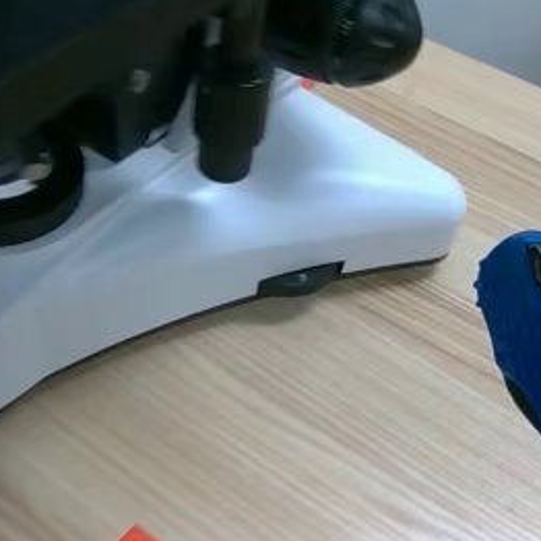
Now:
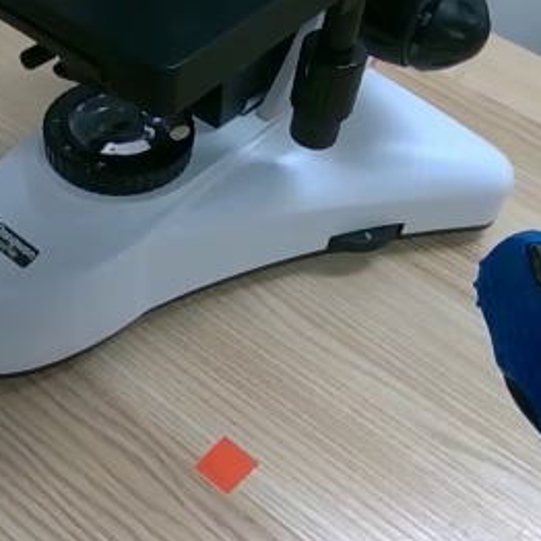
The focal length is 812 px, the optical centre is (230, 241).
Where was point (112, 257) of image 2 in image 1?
out of view
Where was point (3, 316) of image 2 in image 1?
out of view
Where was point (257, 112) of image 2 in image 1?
[164, 143]
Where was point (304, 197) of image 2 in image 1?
[222, 237]
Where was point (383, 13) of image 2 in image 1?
[299, 23]
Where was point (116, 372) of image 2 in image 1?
[9, 452]
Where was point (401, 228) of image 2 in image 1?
[341, 266]
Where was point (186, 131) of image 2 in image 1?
[77, 168]
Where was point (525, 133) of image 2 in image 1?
[482, 152]
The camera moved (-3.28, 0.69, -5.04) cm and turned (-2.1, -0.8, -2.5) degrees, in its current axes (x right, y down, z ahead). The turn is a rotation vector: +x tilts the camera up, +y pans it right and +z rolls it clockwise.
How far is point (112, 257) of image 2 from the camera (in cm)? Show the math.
Match in image 1: out of view, so can't triangulate
Estimated depth ≈ 33.3 cm
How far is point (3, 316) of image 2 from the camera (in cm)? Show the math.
Match in image 1: out of view, so can't triangulate
Estimated depth ≈ 33.2 cm
